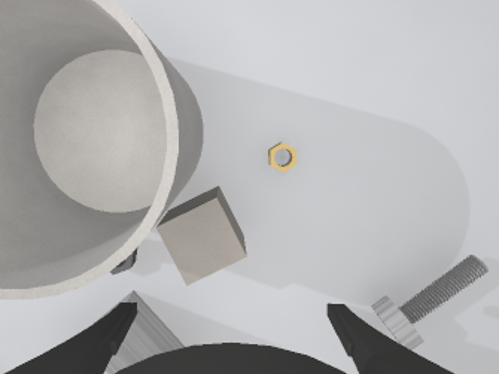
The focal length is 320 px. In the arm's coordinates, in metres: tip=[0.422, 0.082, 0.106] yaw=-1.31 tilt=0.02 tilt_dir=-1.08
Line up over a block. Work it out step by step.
Block: at (203, 236)
Going straight down, the gripper lands at: (230, 244)
Offset right in the image ≈ -0.012 m
Offset up in the image ≈ 0.014 m
Image right, in the arm's axes = (cos(yaw), sin(yaw)) = (cos(-1.31), sin(-1.31)) = (0.258, -0.966)
Image up, in the arm's axes = (-sin(yaw), cos(yaw)) = (0.966, 0.258)
Move = offset right × image right + offset up × image up = -0.012 × (0.258, -0.966) + 0.014 × (0.966, 0.258) = (0.010, 0.015) m
Goal = tip + move = (0.422, 0.082) + (0.010, 0.015) = (0.432, 0.097) m
Length of the move = √(0.010² + 0.015²) = 0.018 m
Lined up before moving (within 0.02 m)? 0.018 < 0.02, so yes
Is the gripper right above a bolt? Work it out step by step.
Bolt: at (426, 301)
Going straight down, the gripper lands at: (230, 244)
Offset right in the image ≈ 0.095 m
Offset up in the image ≈ -0.022 m
Image right, in the arm's axes = (cos(yaw), sin(yaw)) = (cos(-1.31), sin(-1.31)) = (0.258, -0.966)
Image up, in the arm's axes = (-sin(yaw), cos(yaw)) = (0.966, 0.258)
Move = offset right × image right + offset up × image up = 0.095 × (0.258, -0.966) + (-0.022) × (0.966, 0.258) = (0.003, -0.097) m
Goal = tip + move = (0.422, 0.082) + (0.003, -0.097) = (0.425, -0.015) m
Length of the move = √(0.003² + (-0.097)²) = 0.097 m
Lined up (within 0.02 m)? 0.097 ≥ 0.02, so no
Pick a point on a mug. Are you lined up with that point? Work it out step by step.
Mug: at (14, 128)
Going straight down, the gripper lands at: (230, 244)
Offset right in the image ≈ -0.096 m
Offset up in the image ≈ 0.060 m
Image right, in the arm's axes = (cos(yaw), sin(yaw)) = (cos(-1.31), sin(-1.31)) = (0.258, -0.966)
Image up, in the arm's axes = (-sin(yaw), cos(yaw)) = (0.966, 0.258)
Move = offset right × image right + offset up × image up = -0.096 × (0.258, -0.966) + 0.060 × (0.966, 0.258) = (0.033, 0.108) m
Goal = tip + move = (0.422, 0.082) + (0.033, 0.108) = (0.455, 0.190) m
Length of the move = √(0.033² + 0.108²) = 0.113 m
Lined up (within 0.02 m)? 0.113 ≥ 0.02, so no
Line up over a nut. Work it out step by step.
Nut: at (291, 157)
Going straight down, the gripper lands at: (230, 244)
Offset right in the image ≈ 0.030 m
Offset up in the image ≈ 0.047 m
Image right, in the arm's axes = (cos(yaw), sin(yaw)) = (cos(-1.31), sin(-1.31)) = (0.258, -0.966)
Image up, in the arm's axes = (-sin(yaw), cos(yaw)) = (0.966, 0.258)
Move = offset right × image right + offset up × image up = 0.030 × (0.258, -0.966) + 0.047 × (0.966, 0.258) = (0.053, -0.017) m
Goal = tip + move = (0.422, 0.082) + (0.053, -0.017) = (0.475, 0.065) m
Length of the move = √(0.053² + (-0.017)²) = 0.056 m
Lined up before moving (within 0.02 m)? 0.056 ≥ 0.02, so no
